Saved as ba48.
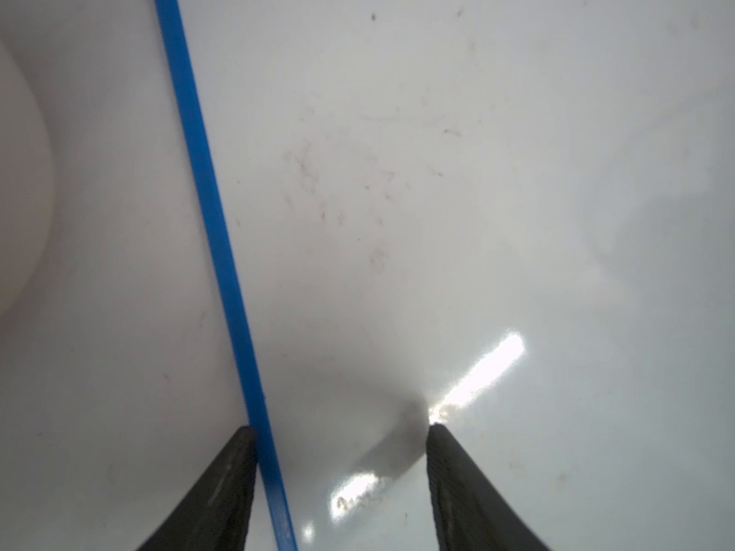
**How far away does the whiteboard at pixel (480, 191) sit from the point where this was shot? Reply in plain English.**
That's 9.1 centimetres.

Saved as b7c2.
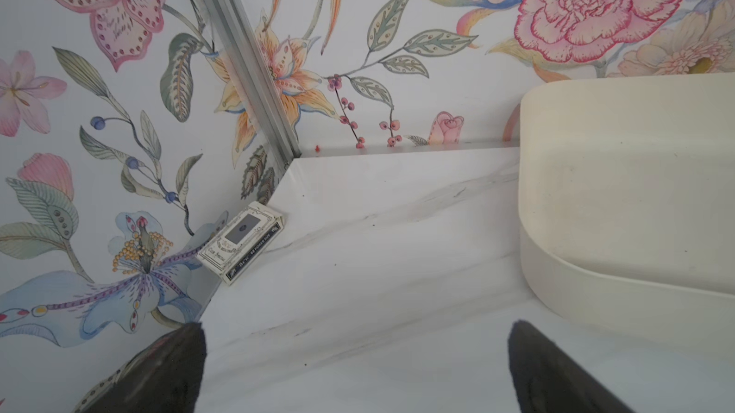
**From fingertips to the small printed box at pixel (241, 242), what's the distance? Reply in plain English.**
roughly 32.2 centimetres

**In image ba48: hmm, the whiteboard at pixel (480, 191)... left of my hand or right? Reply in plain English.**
For the whiteboard at pixel (480, 191), it's right.

